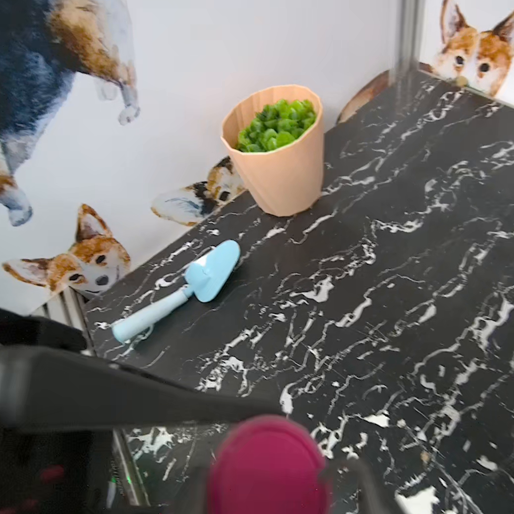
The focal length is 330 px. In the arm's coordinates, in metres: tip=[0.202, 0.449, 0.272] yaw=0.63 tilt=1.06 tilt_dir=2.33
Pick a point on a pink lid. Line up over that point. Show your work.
Pink lid: pixel (269, 501)
Spot straight below the gripper: (289, 483)
Error right in the picture ≈ -0.002 m
Error up in the picture ≈ -0.005 m
Picture right, in the arm's axes = (cos(yaw), sin(yaw)) = (cos(0.63), sin(0.63)) = (0.808, 0.589)
Picture up, in the arm's axes = (-sin(yaw), cos(yaw)) = (-0.589, 0.808)
Move = error right · picture right + error up · picture up = -0.002 · (0.808, 0.589) + (-0.005) · (-0.589, 0.808) = (0.001, -0.005) m
New position = tip + move = (0.202, 0.449) + (0.001, -0.005) = (0.203, 0.444) m
Length of the move = √(0.001² + (-0.005)²) = 0.005 m
Lined up to begin with (within 0.02 m)? 0.005 < 0.02, so yes
